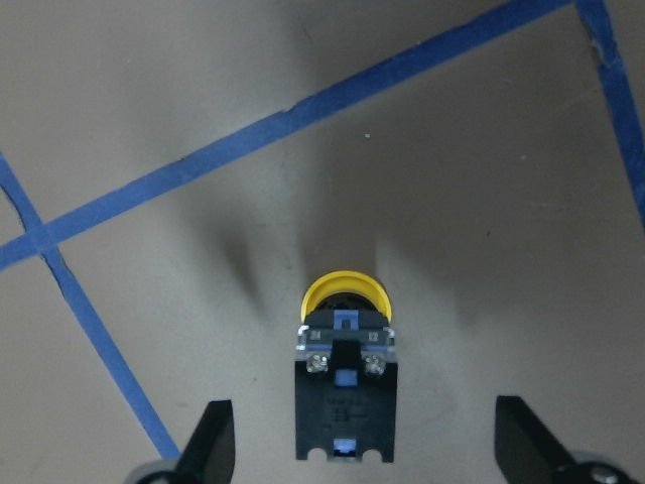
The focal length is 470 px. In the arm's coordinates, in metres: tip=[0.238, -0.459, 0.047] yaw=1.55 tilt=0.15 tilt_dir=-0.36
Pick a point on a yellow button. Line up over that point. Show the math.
Yellow button: at (342, 388)
Where the gripper would land: (361, 411)
Offset right in the image ≈ -0.006 m
Offset up in the image ≈ 0.015 m
Image right, in the arm's axes = (cos(yaw), sin(yaw)) = (cos(1.55), sin(1.55)) = (0.021, 1.000)
Image up, in the arm's axes = (-sin(yaw), cos(yaw)) = (-1.000, 0.021)
Move = offset right · image right + offset up · image up = -0.006 · (0.021, 1.000) + 0.015 · (-1.000, 0.021) = (-0.015, -0.006) m
Target = tip + move = (0.238, -0.459) + (-0.015, -0.006) = (0.223, -0.465) m
Length of the move = √((-0.015)² + (-0.006)²) = 0.016 m
Lined up before the move (within 0.02 m)? 0.016 < 0.02, so yes
